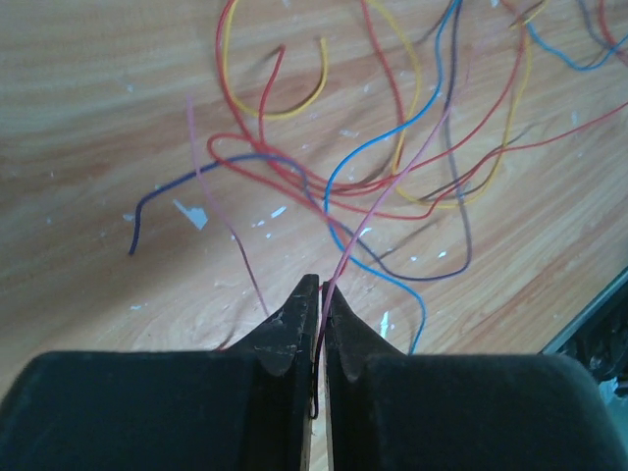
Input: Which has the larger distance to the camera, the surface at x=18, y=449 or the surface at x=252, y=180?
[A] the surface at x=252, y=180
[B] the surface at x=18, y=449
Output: A
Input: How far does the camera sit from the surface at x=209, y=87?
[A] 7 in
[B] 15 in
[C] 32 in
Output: A
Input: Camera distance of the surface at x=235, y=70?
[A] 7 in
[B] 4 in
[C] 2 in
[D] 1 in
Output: A
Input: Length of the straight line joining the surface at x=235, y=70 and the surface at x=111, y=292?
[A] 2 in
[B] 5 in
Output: B
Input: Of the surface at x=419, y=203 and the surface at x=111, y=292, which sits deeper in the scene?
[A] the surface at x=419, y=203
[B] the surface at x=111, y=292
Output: A
